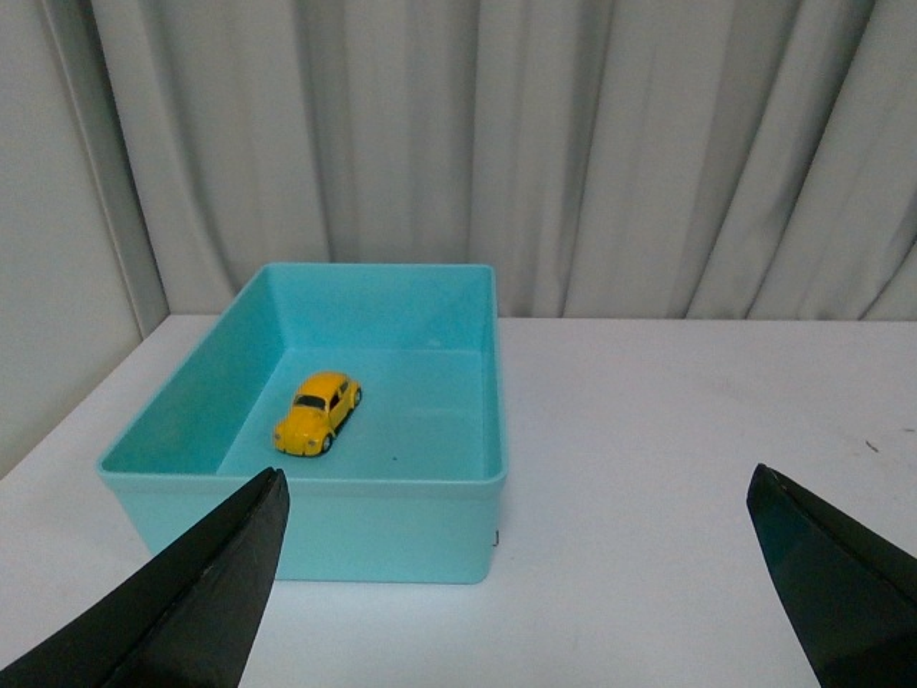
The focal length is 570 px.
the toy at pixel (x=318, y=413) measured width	1.7 in
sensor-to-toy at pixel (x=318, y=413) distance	18.6 in
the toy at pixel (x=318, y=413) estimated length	3.2 in
